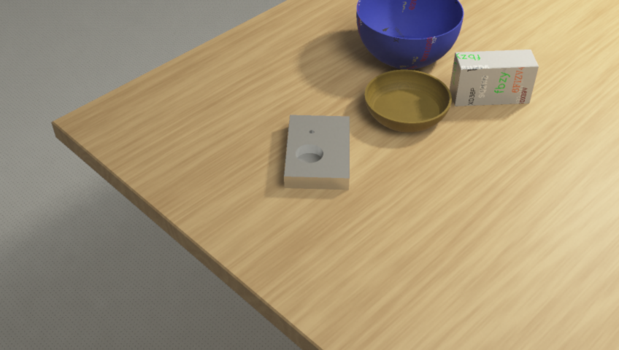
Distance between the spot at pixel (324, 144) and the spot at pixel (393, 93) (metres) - 0.156 metres
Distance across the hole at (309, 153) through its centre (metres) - 0.034 metres
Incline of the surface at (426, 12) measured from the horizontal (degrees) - 67 deg
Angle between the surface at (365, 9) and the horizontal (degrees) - 80 deg
